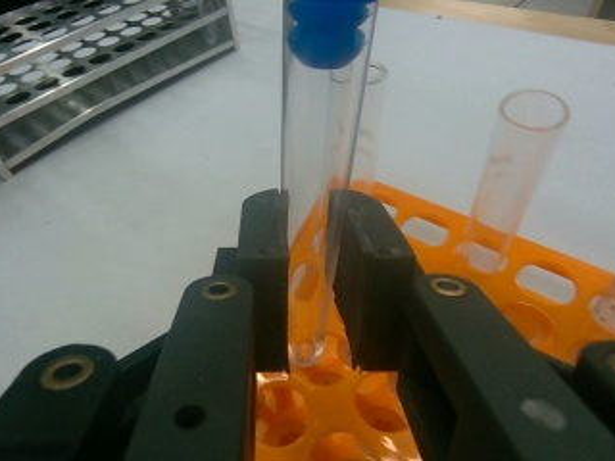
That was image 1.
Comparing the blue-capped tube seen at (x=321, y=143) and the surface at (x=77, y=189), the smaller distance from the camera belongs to the blue-capped tube seen at (x=321, y=143).
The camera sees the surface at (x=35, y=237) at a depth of 0.250m.
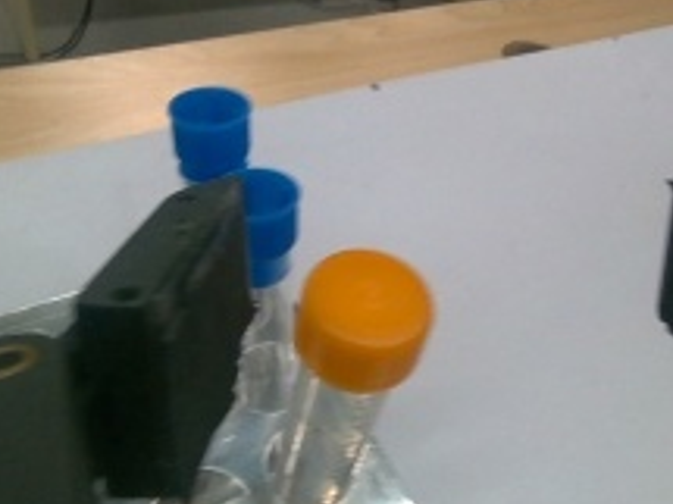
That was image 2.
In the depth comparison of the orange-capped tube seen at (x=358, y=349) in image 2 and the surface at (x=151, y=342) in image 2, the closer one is the surface at (x=151, y=342) in image 2.
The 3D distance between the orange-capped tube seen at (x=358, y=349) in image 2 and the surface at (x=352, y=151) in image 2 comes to 0.241m.
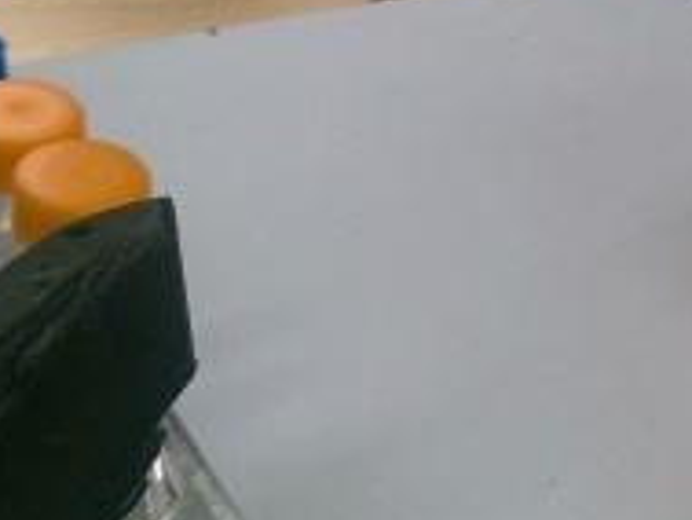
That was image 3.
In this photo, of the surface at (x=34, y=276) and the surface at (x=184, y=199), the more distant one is the surface at (x=184, y=199).
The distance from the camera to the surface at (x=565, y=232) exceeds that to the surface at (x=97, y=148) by 0.201m.
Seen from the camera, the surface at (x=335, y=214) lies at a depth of 0.336m.
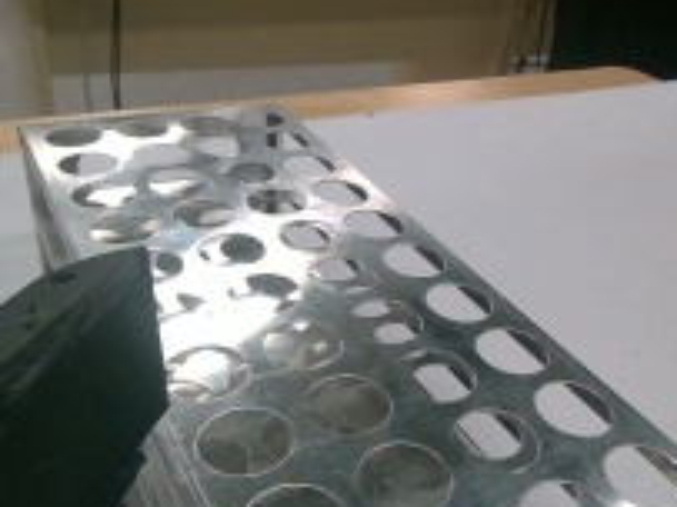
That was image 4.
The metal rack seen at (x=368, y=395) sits 0.166m from the camera.
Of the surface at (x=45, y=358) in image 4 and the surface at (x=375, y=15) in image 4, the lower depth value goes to the surface at (x=45, y=358) in image 4.
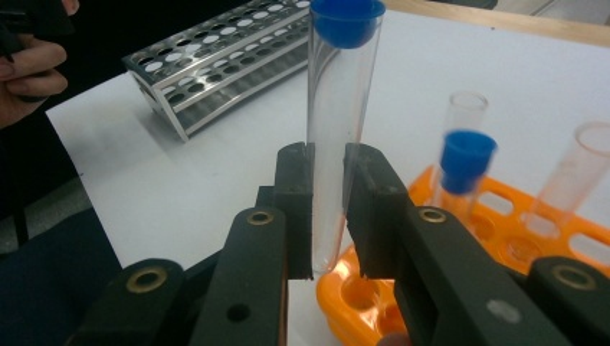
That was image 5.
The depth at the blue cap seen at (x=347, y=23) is 0.055m.
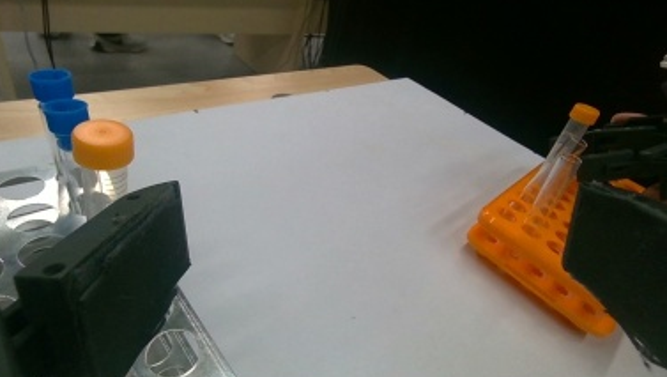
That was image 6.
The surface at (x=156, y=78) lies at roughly 1.840m from the camera.
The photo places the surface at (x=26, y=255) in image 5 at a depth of 0.309m.
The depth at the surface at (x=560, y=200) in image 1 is 0.239m.
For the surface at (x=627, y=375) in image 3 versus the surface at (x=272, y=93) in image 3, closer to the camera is the surface at (x=627, y=375) in image 3.
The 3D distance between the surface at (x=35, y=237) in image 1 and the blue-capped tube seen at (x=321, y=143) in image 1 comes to 0.254m.
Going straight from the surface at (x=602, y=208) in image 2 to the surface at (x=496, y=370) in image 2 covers 0.123m.
